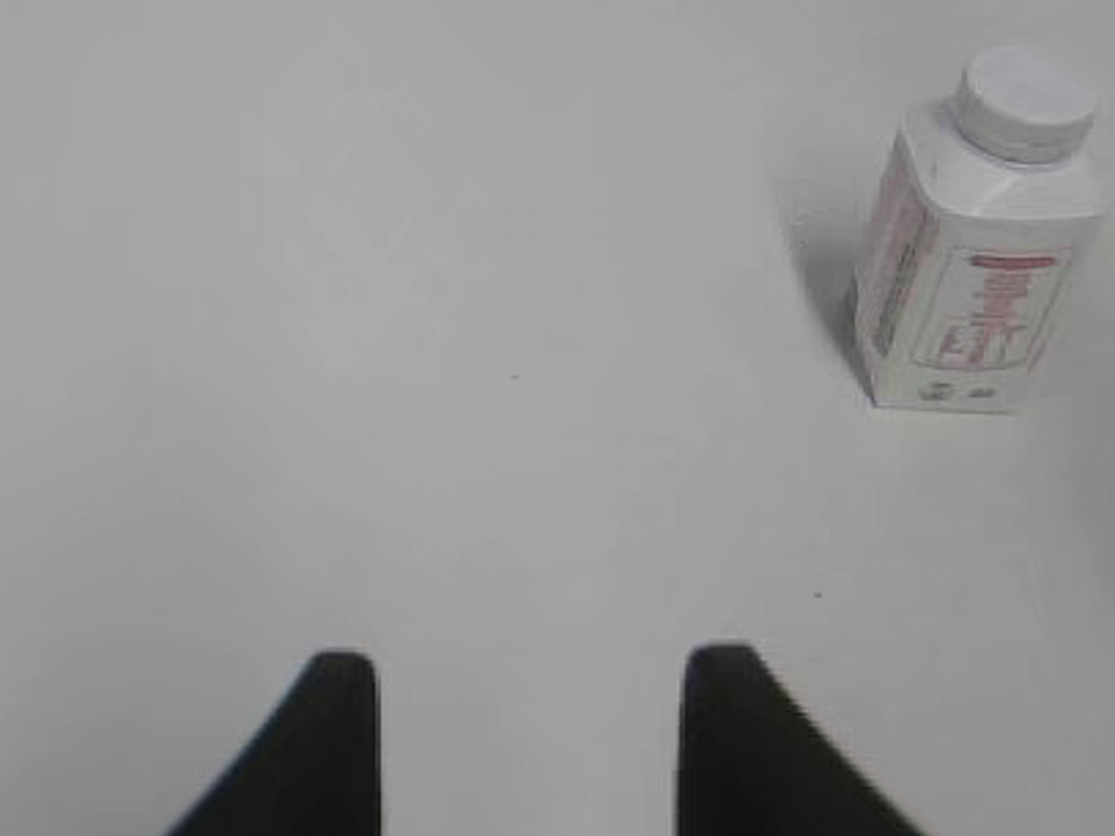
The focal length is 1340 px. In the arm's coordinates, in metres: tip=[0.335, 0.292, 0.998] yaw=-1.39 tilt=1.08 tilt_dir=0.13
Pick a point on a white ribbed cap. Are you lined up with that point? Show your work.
White ribbed cap: at (1023, 108)
Spot straight below the gripper: below the image
Error right in the image ≈ 0.143 m
Error up in the image ≈ 0.232 m
Image right, in the arm's axes = (cos(yaw), sin(yaw)) = (cos(-1.39), sin(-1.39)) = (0.180, -0.984)
Image up, in the arm's axes = (-sin(yaw), cos(yaw)) = (0.984, 0.180)
Move = error right × image right + error up × image up = 0.143 × (0.180, -0.984) + 0.232 × (0.984, 0.180) = (0.254, -0.099) m
New position = tip + move = (0.335, 0.292) + (0.254, -0.099) = (0.589, 0.193) m
Distance to move = √(0.254² + (-0.099)²) = 0.273 m
Lined up (within 0.02 m)? 0.273 ≥ 0.02, so no
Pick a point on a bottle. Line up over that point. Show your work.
Bottle: at (990, 204)
Spot straight below the gripper: below the image
Error right in the image ≈ 0.138 m
Error up in the image ≈ 0.218 m
Image right, in the arm's axes = (cos(yaw), sin(yaw)) = (cos(-1.39), sin(-1.39)) = (0.180, -0.984)
Image up, in the arm's axes = (-sin(yaw), cos(yaw)) = (0.984, 0.180)
Move = error right × image right + error up × image up = 0.138 × (0.180, -0.984) + 0.218 × (0.984, 0.180) = (0.239, -0.097) m
New position = tip + move = (0.335, 0.292) + (0.239, -0.097) = (0.574, 0.195) m
Distance to move = √(0.239² + (-0.097)²) = 0.258 m
Already lined up (within 0.02 m)? 0.258 ≥ 0.02, so no
